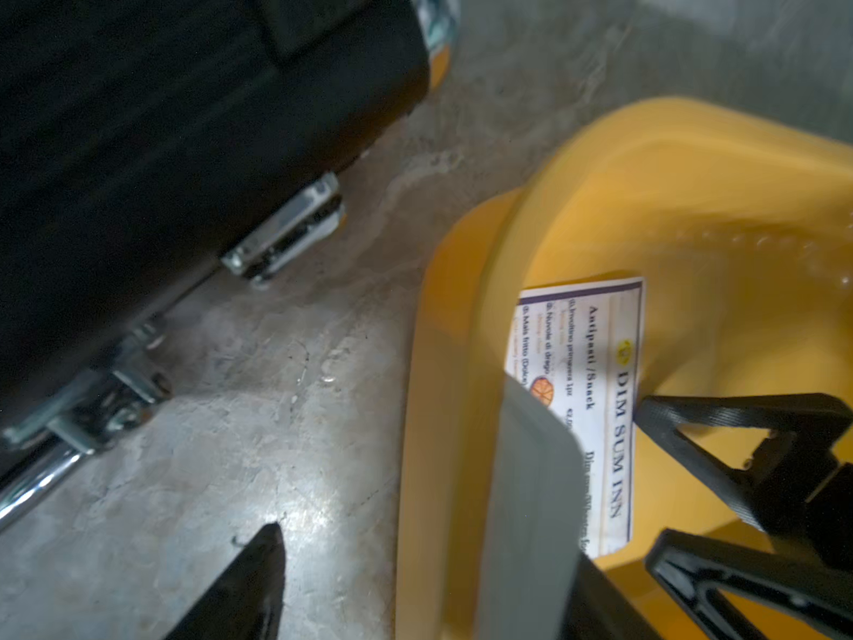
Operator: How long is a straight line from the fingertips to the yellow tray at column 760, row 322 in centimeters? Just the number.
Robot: 24.7
